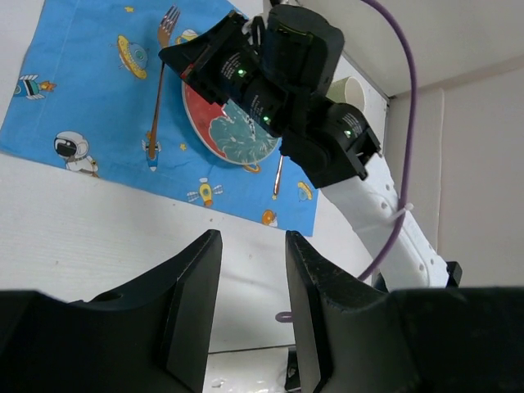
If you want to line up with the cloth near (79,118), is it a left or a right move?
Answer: Left, that's it.
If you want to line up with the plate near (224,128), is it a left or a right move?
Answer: Left, that's it.
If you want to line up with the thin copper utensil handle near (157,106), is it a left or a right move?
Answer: Left, that's it.
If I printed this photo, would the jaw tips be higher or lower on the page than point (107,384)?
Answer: The jaw tips are higher in the photo.
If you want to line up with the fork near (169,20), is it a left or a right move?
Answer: Left, that's it.
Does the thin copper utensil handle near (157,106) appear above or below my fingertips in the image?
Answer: The thin copper utensil handle near (157,106) appears above the fingertips in the image.
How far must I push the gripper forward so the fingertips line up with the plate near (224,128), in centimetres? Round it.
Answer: Roughly 34 cm ahead of the tips.
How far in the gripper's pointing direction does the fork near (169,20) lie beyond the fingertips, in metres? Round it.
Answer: 0.42 m forward.
